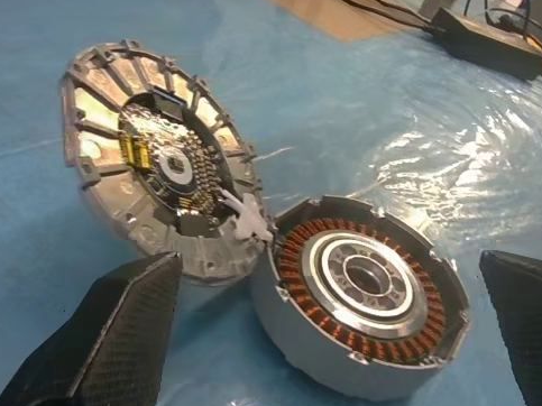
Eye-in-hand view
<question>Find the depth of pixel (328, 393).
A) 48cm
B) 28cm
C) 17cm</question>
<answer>C)</answer>
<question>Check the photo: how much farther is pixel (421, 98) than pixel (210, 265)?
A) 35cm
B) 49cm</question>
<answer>A)</answer>
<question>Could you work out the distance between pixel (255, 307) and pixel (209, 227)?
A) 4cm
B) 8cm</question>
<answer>A)</answer>
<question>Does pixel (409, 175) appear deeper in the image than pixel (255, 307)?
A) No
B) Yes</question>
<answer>B)</answer>
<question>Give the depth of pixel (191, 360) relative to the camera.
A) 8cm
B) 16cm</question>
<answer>B)</answer>
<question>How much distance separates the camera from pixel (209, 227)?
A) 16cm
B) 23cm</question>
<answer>A)</answer>
